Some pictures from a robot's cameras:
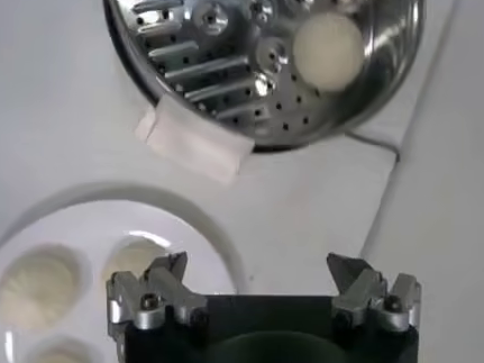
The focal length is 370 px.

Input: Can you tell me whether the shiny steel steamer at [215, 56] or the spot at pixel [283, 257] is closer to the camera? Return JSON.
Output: {"answer": "shiny steel steamer at [215, 56]"}
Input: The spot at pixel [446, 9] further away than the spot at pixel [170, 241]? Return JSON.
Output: {"answer": true}
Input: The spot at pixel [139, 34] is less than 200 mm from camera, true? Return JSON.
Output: {"answer": false}
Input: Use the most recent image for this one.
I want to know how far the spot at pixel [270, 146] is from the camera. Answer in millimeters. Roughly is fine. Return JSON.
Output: {"answer_mm": 361}
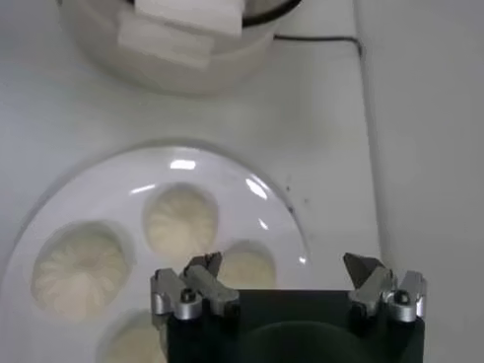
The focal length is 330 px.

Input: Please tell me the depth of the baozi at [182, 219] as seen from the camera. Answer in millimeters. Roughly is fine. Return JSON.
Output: {"answer_mm": 382}
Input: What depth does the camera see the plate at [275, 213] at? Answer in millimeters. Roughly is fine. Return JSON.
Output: {"answer_mm": 413}
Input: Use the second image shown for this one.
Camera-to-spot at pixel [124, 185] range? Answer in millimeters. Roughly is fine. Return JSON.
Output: {"answer_mm": 370}
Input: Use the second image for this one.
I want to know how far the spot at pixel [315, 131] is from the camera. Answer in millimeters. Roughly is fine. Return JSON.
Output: {"answer_mm": 473}
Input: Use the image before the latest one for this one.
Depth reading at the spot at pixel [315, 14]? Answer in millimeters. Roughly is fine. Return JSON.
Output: {"answer_mm": 382}
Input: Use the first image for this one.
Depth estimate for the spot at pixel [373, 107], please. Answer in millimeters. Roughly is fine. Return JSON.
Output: {"answer_mm": 341}
